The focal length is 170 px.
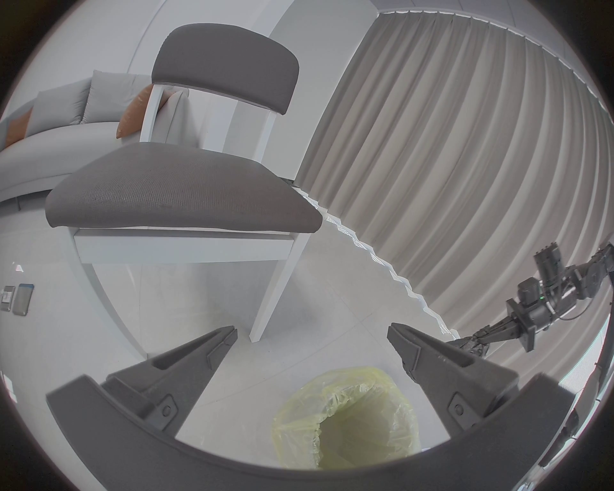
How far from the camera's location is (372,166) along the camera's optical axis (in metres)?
1.36

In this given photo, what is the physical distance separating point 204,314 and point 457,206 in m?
1.55

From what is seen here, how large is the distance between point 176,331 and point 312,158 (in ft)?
6.86

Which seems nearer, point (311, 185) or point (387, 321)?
point (387, 321)

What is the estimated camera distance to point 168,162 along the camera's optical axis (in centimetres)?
20.9

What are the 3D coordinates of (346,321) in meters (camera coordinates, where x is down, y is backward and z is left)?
(0.336, -0.691, -0.173)

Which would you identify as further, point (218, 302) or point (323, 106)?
point (323, 106)

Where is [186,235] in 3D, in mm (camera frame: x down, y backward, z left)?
(-14, -176, 148)

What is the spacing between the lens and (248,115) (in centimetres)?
129.5

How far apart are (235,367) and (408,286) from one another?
131.1cm

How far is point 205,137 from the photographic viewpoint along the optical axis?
0.75 meters

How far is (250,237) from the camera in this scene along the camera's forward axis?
0.23m

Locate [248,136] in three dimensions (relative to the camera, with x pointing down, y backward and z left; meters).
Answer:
(-1.111, -1.440, 0.589)

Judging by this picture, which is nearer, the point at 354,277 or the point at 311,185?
the point at 354,277

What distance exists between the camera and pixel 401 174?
3.806ft

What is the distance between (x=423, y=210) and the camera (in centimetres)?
111.2

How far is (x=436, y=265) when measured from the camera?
1005 millimetres

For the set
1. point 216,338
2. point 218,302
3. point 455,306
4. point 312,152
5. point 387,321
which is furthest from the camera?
point 312,152

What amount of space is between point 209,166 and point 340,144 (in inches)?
67.91

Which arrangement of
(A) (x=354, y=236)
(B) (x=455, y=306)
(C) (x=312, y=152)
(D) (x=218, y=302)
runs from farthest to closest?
(C) (x=312, y=152) → (A) (x=354, y=236) → (B) (x=455, y=306) → (D) (x=218, y=302)

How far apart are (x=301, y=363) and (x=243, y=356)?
18.6 centimetres

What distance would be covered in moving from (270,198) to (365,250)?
1.36 meters

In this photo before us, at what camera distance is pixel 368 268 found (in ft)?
3.92
